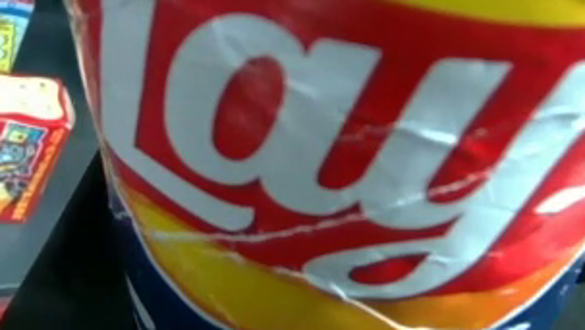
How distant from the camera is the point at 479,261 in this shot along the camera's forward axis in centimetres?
6.1

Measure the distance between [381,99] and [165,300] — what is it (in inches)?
1.38

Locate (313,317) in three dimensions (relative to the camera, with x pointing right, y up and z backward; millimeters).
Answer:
(2, -15, -65)

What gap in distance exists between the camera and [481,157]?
5.3cm

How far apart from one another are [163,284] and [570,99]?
44 mm

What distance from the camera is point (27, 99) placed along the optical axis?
0.332 m

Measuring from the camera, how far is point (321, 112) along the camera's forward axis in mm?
51

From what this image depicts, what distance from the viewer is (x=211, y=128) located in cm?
5.4

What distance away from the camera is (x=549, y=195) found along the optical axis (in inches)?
2.26

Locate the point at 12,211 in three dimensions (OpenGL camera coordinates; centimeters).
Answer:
(-16.7, -2.7, -37.3)

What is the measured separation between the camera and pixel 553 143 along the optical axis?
53 mm

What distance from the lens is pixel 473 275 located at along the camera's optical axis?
0.063 m

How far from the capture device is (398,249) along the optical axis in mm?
60

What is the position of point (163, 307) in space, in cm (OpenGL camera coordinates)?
(-1.4, -1.6, -7.1)

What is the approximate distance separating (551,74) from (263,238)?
0.028 m

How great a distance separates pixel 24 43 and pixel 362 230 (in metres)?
0.494
